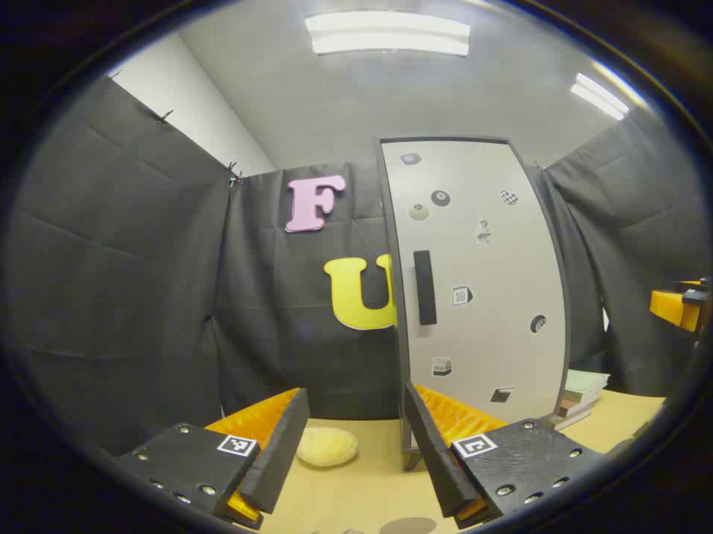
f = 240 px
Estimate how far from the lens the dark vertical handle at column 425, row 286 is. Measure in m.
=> 0.425 m
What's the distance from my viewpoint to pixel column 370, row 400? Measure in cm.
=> 77.5 cm
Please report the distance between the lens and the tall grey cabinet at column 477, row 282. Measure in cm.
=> 41.8 cm
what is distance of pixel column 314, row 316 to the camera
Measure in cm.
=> 88.8 cm
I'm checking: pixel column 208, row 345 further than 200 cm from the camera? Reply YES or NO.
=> NO
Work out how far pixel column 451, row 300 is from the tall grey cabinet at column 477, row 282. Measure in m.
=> 0.066 m
